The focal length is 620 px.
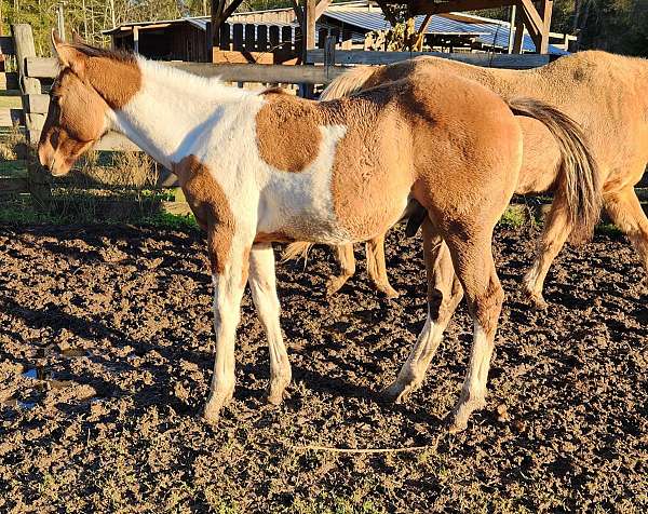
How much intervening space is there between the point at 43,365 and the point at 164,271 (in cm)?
189

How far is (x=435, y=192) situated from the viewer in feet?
10.2

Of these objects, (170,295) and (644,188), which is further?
(644,188)

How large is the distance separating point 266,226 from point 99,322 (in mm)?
2098

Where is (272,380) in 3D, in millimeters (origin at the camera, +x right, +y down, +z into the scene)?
(-303, 729, 3639)

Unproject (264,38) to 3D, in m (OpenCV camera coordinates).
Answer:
(-1.32, -4.83, 13.62)

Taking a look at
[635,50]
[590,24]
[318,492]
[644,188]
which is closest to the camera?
[318,492]

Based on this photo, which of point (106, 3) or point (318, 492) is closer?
point (318, 492)

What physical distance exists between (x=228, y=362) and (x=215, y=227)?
0.79 m

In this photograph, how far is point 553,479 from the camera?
291 centimetres

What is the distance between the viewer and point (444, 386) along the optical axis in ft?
12.5

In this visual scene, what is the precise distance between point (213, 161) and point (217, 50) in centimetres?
1005

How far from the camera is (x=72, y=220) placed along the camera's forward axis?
23.7ft

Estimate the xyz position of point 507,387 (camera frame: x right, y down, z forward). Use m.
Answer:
(1.12, 0.80, 3.79)

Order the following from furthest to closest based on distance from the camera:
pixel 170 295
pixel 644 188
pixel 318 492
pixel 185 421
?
pixel 644 188
pixel 170 295
pixel 185 421
pixel 318 492

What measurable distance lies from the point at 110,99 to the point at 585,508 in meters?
3.10

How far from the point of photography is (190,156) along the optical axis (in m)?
3.23

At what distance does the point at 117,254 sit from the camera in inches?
240

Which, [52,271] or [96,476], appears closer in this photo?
[96,476]

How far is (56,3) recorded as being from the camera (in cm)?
3400

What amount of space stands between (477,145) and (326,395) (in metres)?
1.68

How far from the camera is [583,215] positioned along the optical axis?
346 cm

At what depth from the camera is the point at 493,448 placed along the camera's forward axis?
10.5ft
